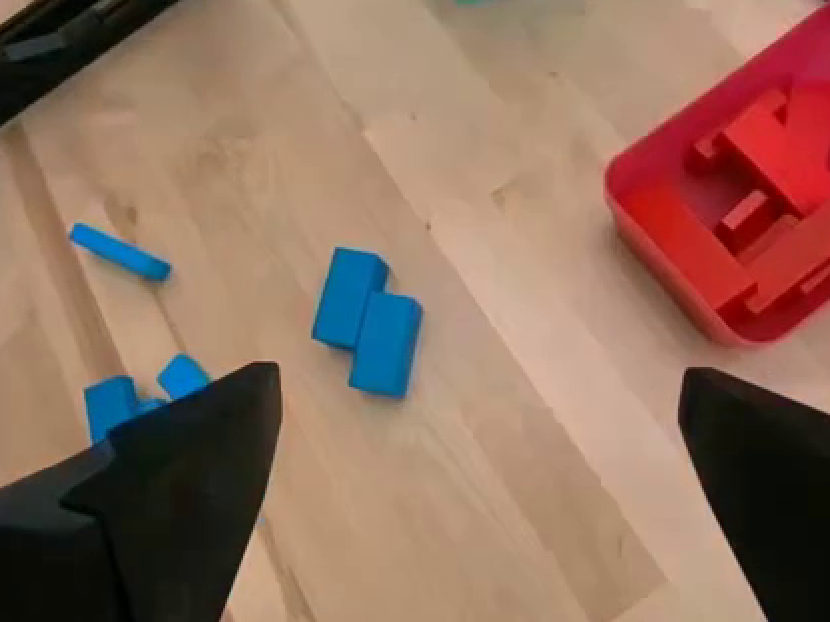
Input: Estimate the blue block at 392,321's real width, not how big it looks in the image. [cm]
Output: 3.4 centimetres
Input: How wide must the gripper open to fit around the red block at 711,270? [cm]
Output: 2.6 centimetres
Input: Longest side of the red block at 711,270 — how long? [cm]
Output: 8.0 centimetres
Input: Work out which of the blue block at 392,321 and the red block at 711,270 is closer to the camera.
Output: the red block
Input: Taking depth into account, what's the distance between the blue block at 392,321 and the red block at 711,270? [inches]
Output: 7.3 inches
